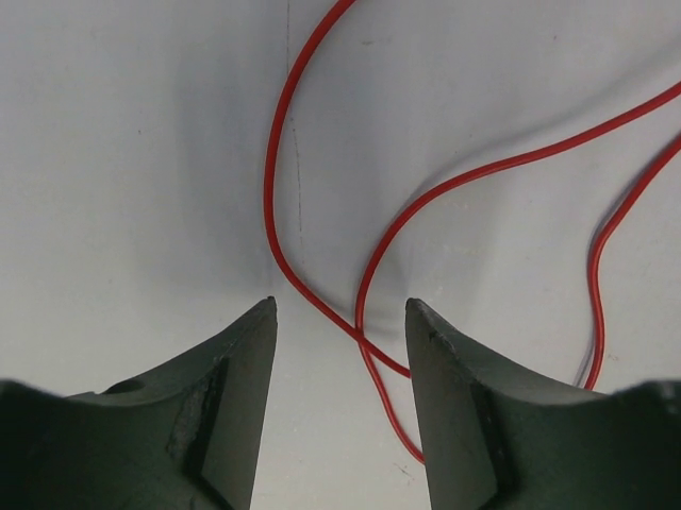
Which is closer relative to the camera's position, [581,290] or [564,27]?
[564,27]

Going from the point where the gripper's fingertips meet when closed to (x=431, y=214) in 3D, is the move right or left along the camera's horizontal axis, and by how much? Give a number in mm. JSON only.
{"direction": "right", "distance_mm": 33}

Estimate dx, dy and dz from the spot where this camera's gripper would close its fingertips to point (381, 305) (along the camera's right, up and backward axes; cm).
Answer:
(1.6, -0.1, -1.4)

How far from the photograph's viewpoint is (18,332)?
163mm

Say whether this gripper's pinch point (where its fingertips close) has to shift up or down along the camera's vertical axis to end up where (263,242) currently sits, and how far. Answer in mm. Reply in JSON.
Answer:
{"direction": "up", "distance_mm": 23}

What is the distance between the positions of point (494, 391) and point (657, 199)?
127mm

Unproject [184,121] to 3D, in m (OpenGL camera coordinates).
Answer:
(-0.051, 0.044, -0.133)

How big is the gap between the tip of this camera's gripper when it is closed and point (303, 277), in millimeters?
19

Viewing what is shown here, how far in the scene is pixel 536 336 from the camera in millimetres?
171

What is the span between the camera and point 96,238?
148 millimetres

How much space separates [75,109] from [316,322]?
11.0 centimetres

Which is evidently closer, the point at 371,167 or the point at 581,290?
the point at 371,167

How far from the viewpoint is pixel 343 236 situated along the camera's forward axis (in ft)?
0.495

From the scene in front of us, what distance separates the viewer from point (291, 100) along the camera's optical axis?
5.18 inches

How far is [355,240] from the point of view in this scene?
5.97 inches

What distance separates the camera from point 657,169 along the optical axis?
14.2 centimetres

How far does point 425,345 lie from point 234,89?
9.7cm

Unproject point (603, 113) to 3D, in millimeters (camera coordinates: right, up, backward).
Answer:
(86, 48, -136)

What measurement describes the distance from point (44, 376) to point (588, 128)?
230 millimetres

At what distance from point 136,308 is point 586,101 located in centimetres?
17.7

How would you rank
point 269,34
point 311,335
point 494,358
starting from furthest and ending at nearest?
point 311,335 → point 269,34 → point 494,358

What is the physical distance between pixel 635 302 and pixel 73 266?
21.9 centimetres

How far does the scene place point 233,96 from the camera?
0.429ft

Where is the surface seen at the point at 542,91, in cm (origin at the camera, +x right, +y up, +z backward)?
(6.4, 5.4, -13.3)

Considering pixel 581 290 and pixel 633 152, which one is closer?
pixel 633 152

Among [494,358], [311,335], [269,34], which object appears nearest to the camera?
[494,358]

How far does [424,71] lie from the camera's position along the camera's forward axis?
0.130m
